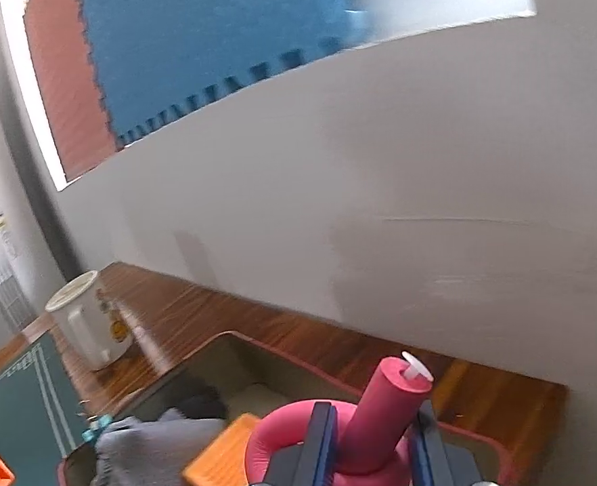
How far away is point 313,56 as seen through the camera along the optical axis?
29.5 cm

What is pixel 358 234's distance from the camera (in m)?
0.299

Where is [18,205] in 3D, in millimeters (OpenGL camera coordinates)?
(-1038, 182, -1288)

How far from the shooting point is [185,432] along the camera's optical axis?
8.21 inches

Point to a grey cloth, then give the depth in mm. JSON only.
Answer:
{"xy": [141, 455], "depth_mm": 188}

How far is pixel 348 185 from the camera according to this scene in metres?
0.285

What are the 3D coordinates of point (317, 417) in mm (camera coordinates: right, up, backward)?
(4, -46, -105)

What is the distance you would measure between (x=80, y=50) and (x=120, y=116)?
19.6cm

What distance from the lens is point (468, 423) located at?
22.2 cm

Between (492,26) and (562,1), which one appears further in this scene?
(492,26)

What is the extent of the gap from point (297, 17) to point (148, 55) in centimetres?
27.7

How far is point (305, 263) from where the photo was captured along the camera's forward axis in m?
0.367

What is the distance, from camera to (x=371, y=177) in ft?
0.869

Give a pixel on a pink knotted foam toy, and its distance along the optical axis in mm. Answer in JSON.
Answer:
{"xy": [378, 421], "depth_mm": 97}

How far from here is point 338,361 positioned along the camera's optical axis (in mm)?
328

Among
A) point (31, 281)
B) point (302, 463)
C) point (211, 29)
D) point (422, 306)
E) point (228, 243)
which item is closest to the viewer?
point (302, 463)

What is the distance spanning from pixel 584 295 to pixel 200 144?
0.356m

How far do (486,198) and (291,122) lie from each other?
0.151m

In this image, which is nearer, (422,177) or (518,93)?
(518,93)
